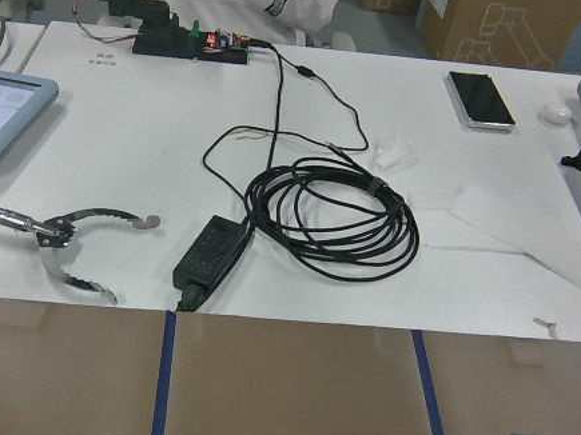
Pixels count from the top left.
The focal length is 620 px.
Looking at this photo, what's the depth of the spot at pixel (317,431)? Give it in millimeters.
519 mm.
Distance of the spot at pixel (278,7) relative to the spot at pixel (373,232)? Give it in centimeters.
69.7 cm.
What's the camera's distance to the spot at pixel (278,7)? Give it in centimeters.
130.2 cm.
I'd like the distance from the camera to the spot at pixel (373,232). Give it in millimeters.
793 mm.
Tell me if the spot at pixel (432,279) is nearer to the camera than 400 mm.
No.
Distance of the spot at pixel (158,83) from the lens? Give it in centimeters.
100.0 cm.
